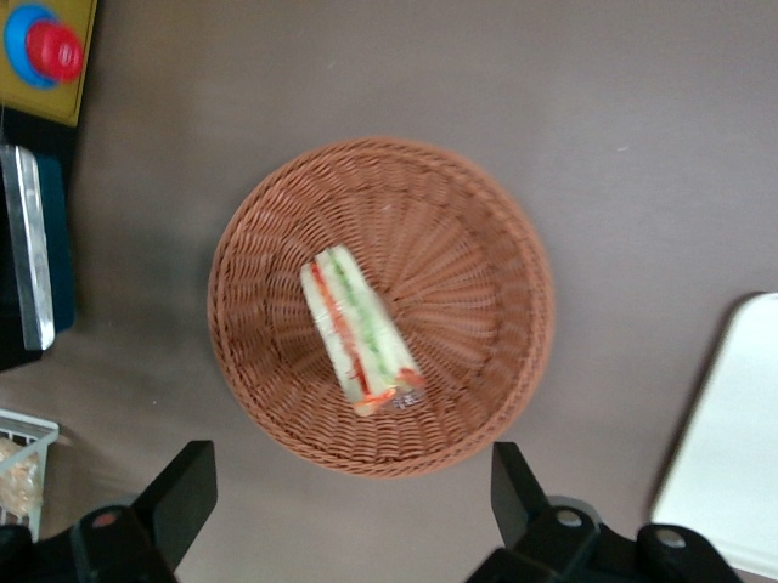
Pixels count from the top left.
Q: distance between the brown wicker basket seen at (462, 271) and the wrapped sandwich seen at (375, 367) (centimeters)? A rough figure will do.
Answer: About 14 centimetres
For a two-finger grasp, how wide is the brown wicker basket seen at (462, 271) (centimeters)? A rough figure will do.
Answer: About 29 centimetres
